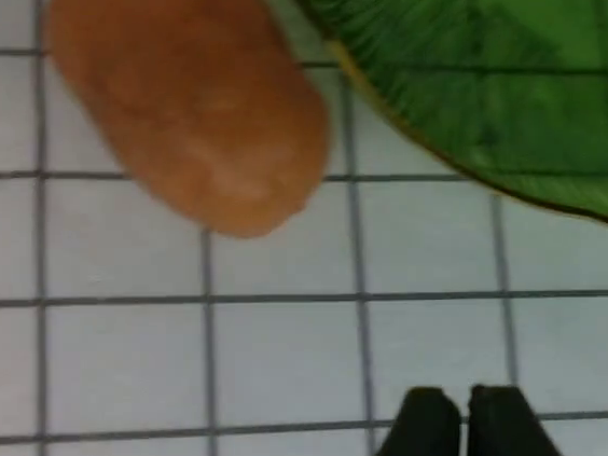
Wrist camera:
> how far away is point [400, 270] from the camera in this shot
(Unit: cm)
Close to 32.0cm.
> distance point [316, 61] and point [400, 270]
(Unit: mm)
Somewhere around 78mm.
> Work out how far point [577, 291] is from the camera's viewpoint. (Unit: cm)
Roughly 32.2cm from the viewpoint.
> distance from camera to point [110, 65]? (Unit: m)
I'd estimate 0.281m.
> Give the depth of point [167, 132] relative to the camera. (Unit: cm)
The camera is 27.4cm from point [167, 132].
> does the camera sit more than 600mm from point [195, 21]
no
